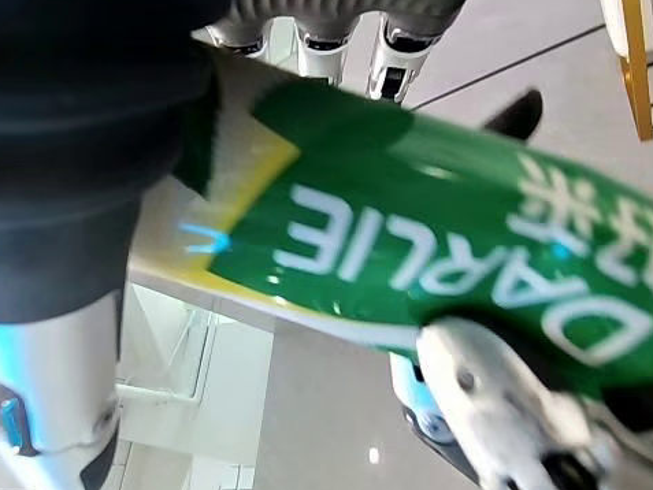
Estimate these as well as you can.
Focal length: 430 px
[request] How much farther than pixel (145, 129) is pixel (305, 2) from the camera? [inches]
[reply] 1.7
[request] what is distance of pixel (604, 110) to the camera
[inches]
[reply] 28.9
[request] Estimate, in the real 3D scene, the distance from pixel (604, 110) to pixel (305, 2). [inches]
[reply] 30.8
